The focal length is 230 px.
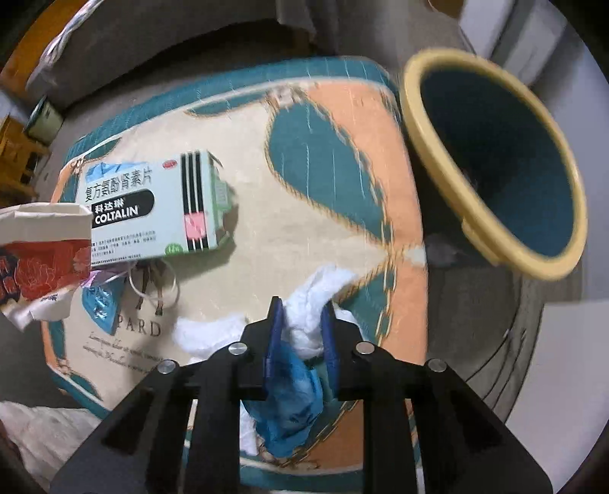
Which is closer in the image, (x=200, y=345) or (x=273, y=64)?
(x=200, y=345)

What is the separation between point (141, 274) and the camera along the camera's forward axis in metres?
0.17

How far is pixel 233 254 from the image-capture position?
16.2 centimetres

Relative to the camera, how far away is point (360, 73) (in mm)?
176

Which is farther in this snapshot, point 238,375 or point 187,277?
point 187,277

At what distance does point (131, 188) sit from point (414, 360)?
0.763 feet

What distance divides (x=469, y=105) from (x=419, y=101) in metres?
0.17

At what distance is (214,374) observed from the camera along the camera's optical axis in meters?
0.06

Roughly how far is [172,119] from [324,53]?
1.766ft

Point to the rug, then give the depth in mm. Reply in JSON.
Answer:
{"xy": [305, 182], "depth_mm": 161}

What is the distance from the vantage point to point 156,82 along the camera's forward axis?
55.6 cm

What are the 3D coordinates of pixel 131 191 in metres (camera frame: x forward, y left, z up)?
(0.135, 0.124, 0.042)

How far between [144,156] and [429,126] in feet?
0.88

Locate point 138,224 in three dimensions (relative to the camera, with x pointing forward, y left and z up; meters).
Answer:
(0.137, 0.116, 0.018)

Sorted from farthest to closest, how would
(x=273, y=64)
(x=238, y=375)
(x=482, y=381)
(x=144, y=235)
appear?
(x=482, y=381), (x=273, y=64), (x=144, y=235), (x=238, y=375)

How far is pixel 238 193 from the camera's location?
0.561 ft

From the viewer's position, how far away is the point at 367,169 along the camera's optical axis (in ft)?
0.51

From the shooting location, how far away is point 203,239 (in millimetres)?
148
